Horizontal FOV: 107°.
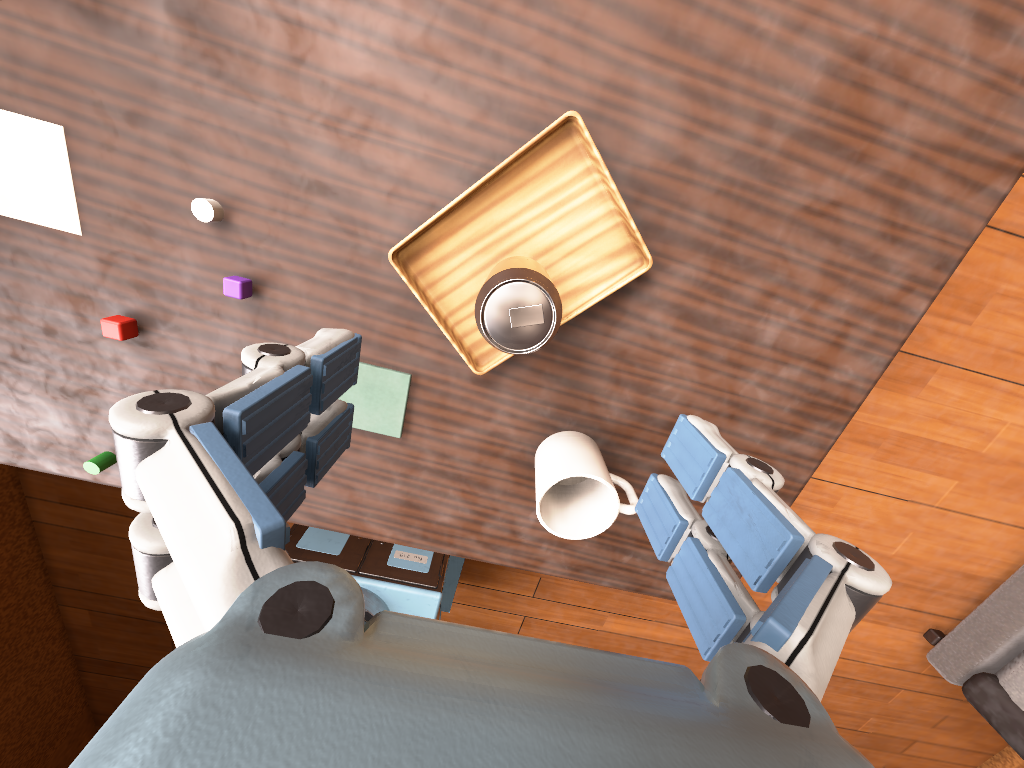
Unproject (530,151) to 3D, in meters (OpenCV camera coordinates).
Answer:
(0.017, -0.219, 0.357)

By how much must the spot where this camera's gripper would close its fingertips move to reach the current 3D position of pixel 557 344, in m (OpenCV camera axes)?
(0.053, -0.063, 0.289)

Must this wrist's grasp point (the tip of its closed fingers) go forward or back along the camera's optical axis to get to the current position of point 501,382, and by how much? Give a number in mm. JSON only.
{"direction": "forward", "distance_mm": 309}

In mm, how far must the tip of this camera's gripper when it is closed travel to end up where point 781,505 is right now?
87

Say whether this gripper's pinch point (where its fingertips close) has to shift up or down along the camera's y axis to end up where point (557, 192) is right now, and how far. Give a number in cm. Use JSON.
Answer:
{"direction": "up", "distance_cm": 20.6}

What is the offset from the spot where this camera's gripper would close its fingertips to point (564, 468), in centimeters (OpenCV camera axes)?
(5.6, 7.3, 25.7)

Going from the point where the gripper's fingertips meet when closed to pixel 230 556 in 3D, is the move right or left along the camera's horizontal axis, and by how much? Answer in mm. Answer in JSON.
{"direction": "left", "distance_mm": 39}

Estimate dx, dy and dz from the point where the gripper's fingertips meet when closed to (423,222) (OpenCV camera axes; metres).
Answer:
(-0.090, -0.183, 0.240)

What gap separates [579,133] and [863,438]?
1.633m

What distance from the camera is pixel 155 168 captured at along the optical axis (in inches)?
14.68

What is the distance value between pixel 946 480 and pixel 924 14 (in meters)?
1.834

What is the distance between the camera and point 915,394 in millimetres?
1296

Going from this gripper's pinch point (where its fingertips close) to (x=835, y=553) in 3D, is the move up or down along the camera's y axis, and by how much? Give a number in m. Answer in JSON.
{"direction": "down", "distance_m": 0.020}

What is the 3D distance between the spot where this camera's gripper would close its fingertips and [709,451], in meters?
0.069

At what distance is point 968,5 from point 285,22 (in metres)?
0.576

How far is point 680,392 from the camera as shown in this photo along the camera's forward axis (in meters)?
0.458

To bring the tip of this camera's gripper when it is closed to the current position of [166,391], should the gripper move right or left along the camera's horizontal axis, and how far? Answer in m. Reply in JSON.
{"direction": "left", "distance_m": 0.068}

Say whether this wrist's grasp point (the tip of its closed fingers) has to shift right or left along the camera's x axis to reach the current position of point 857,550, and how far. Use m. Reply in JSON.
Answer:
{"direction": "right", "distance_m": 0.079}

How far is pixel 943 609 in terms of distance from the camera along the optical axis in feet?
5.583

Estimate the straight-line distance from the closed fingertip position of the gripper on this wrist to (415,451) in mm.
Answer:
378
